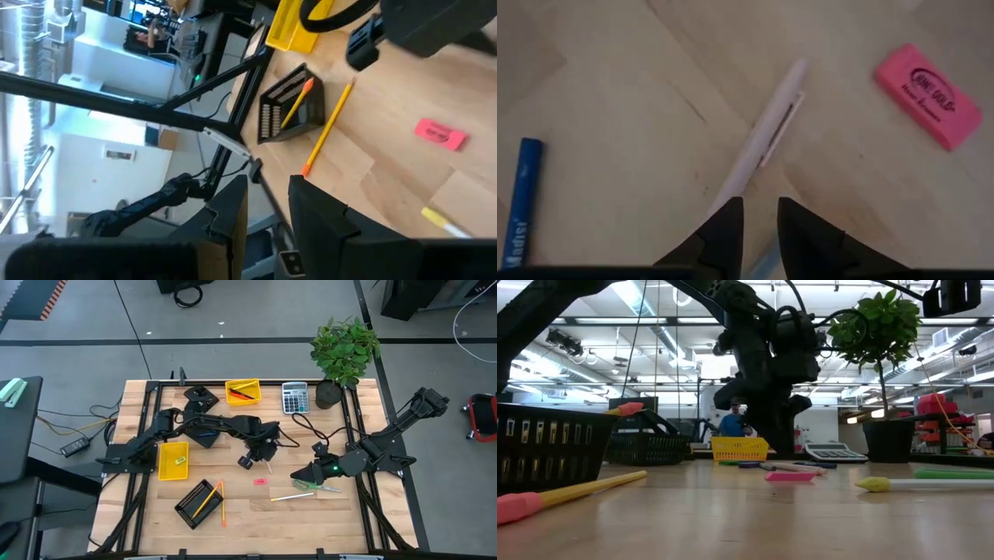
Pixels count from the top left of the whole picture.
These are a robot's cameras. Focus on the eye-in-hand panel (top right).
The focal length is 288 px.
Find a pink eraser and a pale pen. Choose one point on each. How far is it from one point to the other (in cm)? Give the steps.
Pink eraser: pixel (927, 94), depth ≈ 12.6 cm
Pale pen: pixel (768, 124), depth ≈ 13.2 cm
Gap in the image plane ≈ 7.1 cm
Depth gap = 13.2 − 12.6 = 0.6 cm
Distance = √(gap in the image plane² + depth gap²) = √(7.1² + 0.6²) = 7.1 cm
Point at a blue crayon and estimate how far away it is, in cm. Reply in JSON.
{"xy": [523, 200], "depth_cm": 12.8}
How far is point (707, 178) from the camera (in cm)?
13.2
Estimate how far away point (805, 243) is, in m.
0.08
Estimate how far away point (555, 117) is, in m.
0.14
